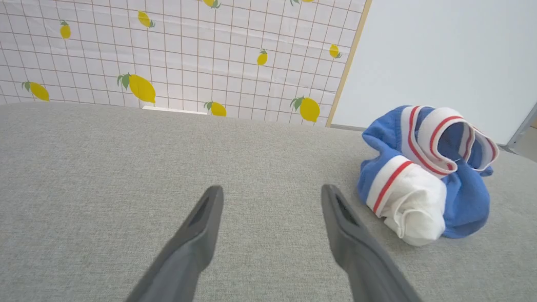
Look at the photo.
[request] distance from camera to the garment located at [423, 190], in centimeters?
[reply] About 20.2cm
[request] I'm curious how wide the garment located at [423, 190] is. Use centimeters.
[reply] About 11.0cm
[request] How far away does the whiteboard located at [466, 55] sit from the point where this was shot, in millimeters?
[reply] About 883mm
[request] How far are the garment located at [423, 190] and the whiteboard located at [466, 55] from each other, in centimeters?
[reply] About 101.1cm
